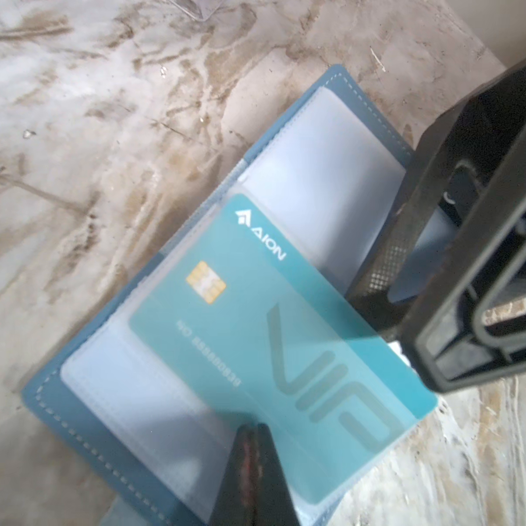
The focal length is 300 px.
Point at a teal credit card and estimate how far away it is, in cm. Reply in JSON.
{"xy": [244, 320], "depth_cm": 9.7}
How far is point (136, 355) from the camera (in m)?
0.09
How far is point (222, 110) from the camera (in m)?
0.14
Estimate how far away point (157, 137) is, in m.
0.13
